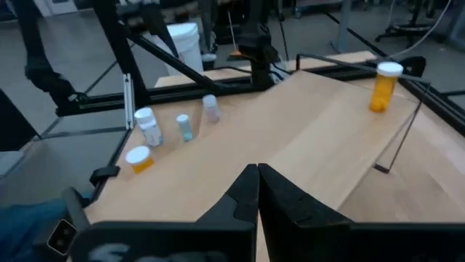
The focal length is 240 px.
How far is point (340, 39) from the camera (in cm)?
269.1
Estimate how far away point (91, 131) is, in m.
2.17
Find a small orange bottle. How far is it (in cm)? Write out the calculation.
Location: (389, 70)
Opposite edges: (382, 111), (391, 62)
Span in pixels = √((391 - 382)² + (111 - 62)²) = 50 px
True span ≈ 6.4 cm
Distance from the camera = focal length × true span / span in pixels = 240 × 6.4 / 50 = 30.7 cm
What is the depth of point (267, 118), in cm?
33.7
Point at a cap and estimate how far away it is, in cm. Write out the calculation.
Location: (144, 116)
Opposite edges: (136, 118), (152, 113)
Span in pixels = √((152 - 136)² + (118 - 113)²) = 17 px
True span ≈ 3.7 cm
Distance from the camera = focal length × true span / span in pixels = 240 × 3.7 / 17 = 52.2 cm
